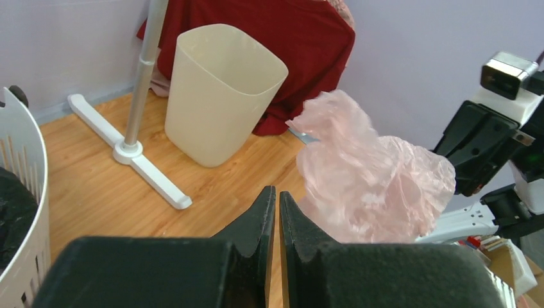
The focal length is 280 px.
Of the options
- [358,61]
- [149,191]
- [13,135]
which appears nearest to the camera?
[13,135]

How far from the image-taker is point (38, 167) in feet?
0.95

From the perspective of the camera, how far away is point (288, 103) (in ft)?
2.72

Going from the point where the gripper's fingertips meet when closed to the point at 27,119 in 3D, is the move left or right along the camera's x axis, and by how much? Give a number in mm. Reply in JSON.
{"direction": "left", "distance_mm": 244}

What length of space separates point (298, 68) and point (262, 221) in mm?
667

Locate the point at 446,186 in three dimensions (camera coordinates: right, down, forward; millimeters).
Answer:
(148, 26, 240)

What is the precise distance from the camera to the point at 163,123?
0.72 metres

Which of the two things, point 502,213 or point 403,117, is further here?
point 403,117

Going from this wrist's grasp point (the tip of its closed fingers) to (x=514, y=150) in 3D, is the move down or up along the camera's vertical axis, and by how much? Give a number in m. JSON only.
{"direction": "up", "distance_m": 0.026}

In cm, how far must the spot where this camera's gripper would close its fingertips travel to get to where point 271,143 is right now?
71.2

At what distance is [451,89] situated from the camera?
0.71 meters

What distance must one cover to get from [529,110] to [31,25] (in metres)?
0.73

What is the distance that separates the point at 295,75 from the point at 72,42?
0.49 m

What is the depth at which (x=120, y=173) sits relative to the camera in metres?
0.59

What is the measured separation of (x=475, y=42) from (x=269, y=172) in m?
0.59

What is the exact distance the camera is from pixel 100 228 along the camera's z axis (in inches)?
20.05

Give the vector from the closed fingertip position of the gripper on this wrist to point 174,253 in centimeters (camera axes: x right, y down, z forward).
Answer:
(-1.1, -0.7, -11.6)

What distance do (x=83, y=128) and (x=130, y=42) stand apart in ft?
0.76

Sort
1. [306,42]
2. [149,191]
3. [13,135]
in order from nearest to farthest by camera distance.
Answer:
[13,135], [149,191], [306,42]

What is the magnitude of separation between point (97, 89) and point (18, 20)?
23.3 centimetres

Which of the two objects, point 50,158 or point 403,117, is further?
point 403,117

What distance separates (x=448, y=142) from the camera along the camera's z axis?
0.33m

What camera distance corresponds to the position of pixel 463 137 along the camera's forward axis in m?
0.32

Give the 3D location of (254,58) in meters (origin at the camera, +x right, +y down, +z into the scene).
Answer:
(-0.055, -0.240, 0.673)

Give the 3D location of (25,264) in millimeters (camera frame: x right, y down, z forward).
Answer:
(-222, 94, 242)

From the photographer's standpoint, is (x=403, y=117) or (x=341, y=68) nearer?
(x=341, y=68)

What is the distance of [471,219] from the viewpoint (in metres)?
0.58
